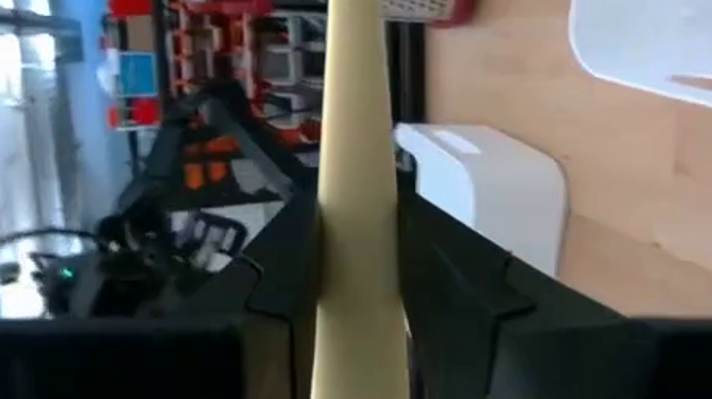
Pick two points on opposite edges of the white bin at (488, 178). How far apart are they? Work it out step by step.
Real span ≈ 14.6 cm
Opposite edges: (400, 125), (563, 225)
Apparent span = sqrt((563 - 400)^2 + (225 - 125)^2) = 191 px
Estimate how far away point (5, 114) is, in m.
4.026
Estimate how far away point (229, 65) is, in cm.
221.5
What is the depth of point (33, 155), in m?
4.216
